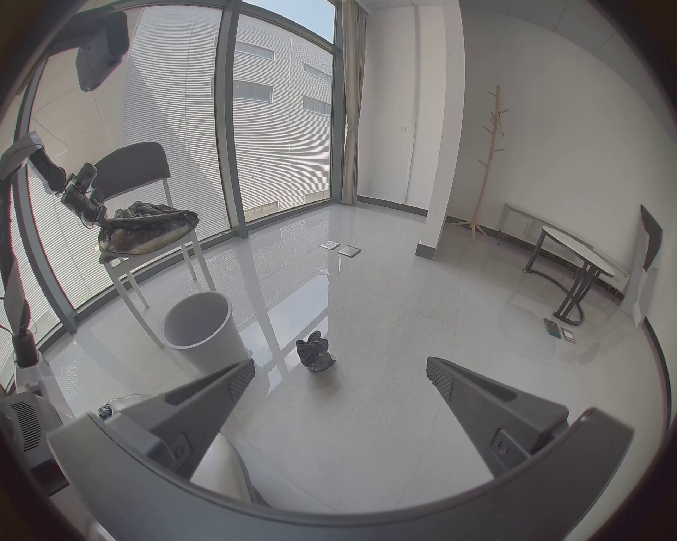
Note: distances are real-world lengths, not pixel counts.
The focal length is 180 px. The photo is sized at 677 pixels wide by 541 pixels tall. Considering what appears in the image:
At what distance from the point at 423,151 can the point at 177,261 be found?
276.6 centimetres

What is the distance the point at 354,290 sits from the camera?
3.071 ft

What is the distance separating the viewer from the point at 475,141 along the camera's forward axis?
145.7 cm

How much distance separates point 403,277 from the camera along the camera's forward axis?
3.405 feet

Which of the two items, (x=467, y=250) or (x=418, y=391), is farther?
(x=467, y=250)

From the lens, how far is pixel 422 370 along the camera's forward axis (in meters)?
0.571

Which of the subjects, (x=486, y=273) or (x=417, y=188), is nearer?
(x=486, y=273)

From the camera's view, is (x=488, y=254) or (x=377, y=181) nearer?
(x=488, y=254)

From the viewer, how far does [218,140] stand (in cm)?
107.8

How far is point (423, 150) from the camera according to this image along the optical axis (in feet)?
6.107

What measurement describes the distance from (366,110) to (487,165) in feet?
5.477

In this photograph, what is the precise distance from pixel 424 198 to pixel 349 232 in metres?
1.302

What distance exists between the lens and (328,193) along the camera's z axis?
8.110 ft

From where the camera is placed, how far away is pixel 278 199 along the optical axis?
181.9 cm

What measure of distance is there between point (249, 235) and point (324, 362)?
1345 millimetres

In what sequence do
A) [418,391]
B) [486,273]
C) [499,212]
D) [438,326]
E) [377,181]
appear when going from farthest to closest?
[377,181] → [499,212] → [486,273] → [438,326] → [418,391]

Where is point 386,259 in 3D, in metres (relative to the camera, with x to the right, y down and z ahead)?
(0.330, -0.085, 1.216)

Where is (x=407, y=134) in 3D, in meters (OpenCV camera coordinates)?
(0.861, -1.718, 1.854)

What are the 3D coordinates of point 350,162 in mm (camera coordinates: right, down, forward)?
(157, -1414, 2146)

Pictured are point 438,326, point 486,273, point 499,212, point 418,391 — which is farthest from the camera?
point 499,212

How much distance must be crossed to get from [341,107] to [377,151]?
28.99 inches

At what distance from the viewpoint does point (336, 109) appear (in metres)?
1.850

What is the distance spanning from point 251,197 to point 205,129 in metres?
0.732
